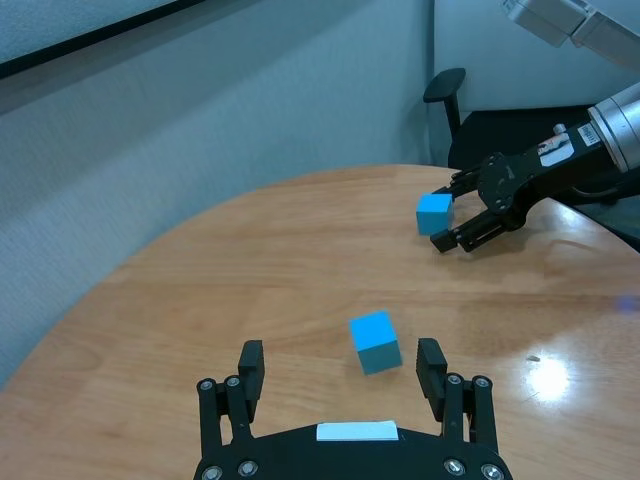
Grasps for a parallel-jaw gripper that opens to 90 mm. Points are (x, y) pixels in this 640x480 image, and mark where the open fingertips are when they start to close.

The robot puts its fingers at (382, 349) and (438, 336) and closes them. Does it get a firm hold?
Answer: No

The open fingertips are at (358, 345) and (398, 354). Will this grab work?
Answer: No

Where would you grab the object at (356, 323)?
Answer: [[344, 357], [410, 341]]

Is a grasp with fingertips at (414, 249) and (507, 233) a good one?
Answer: Yes

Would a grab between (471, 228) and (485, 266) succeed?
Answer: Yes

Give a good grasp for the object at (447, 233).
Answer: [[420, 256], [511, 236]]

